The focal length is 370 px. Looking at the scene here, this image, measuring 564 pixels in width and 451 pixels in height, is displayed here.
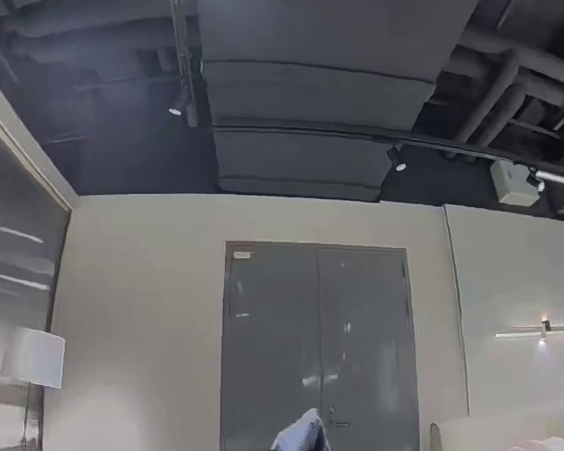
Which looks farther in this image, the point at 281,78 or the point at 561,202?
the point at 561,202

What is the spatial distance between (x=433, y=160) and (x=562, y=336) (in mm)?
2120

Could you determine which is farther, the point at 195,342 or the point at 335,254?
the point at 335,254

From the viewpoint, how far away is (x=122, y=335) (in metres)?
2.434

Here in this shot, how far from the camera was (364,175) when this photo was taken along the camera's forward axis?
2849mm

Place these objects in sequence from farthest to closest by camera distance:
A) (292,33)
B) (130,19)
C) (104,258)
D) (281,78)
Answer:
1. (104,258)
2. (130,19)
3. (281,78)
4. (292,33)

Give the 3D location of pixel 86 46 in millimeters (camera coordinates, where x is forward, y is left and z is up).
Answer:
(2440, 1507, 1460)

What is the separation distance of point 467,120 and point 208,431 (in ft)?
10.954

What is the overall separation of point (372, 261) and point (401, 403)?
1.129 meters

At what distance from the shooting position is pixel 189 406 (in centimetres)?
223.9

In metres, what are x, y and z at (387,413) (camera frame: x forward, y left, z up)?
(2.306, -0.760, -1.325)

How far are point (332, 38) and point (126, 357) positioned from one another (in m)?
2.402

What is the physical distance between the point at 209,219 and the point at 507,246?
8.842 ft

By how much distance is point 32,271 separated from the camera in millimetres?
2274

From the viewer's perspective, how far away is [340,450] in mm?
2168

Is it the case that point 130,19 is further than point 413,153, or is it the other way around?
point 413,153

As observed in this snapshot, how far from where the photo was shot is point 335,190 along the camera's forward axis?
300.3cm

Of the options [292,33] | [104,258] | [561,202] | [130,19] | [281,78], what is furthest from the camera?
[561,202]

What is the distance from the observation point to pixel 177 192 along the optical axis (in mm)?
3025

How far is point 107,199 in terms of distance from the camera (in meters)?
2.962

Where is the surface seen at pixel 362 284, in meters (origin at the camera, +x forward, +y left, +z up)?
(2.758, -0.621, -0.445)

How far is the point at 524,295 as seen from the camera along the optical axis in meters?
2.802

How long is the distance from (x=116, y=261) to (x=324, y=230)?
1679 mm
